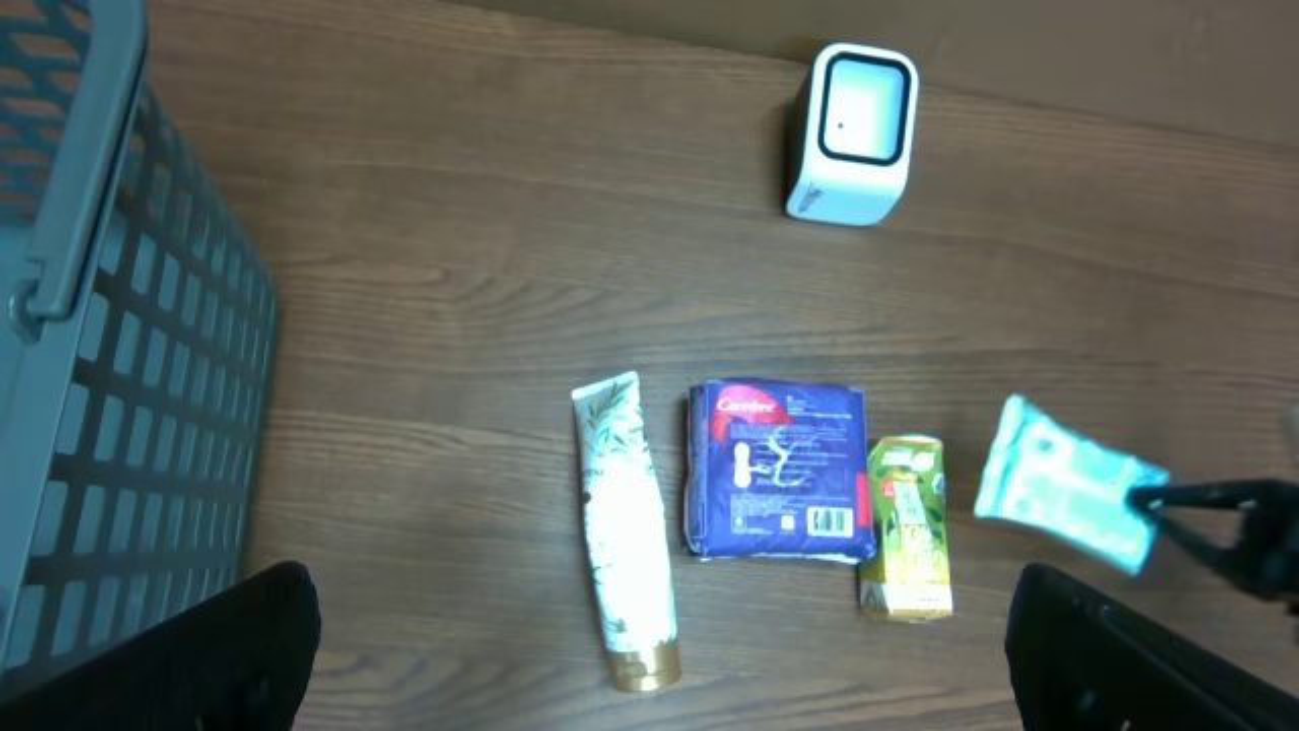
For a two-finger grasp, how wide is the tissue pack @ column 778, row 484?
Close to 12.6 cm.
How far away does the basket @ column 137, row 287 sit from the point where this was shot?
That's 28.0 cm.
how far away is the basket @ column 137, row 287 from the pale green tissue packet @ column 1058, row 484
It comes to 53.9 cm.
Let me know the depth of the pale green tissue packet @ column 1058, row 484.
The depth is 44.8 cm.
